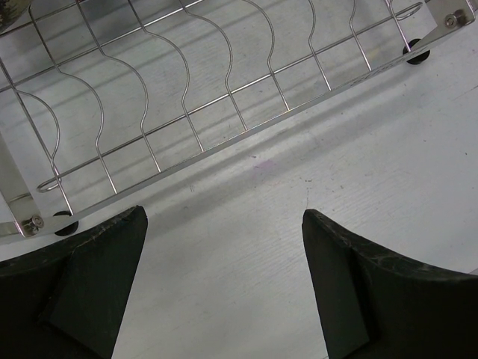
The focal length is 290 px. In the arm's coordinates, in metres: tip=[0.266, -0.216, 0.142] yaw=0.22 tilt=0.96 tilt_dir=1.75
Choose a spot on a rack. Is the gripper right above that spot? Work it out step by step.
Rack: at (180, 80)
Going straight down, the gripper lands at: (221, 210)
Offset right in the image ≈ -0.040 m
Offset up in the image ≈ 0.125 m
Image right, in the arm's axes = (cos(yaw), sin(yaw)) = (cos(0.22), sin(0.22)) = (0.976, 0.218)
Image up, in the arm's axes = (-sin(yaw), cos(yaw)) = (-0.218, 0.976)
Move = offset right * image right + offset up * image up = -0.040 * (0.976, 0.218) + 0.125 * (-0.218, 0.976) = (-0.066, 0.113) m
New position = tip + move = (0.266, -0.216) + (-0.066, 0.113) = (0.200, -0.103) m
Length of the move = sqrt((-0.066)^2 + 0.113^2) = 0.131 m
Lined up (within 0.02 m)? 0.131 >= 0.02, so no
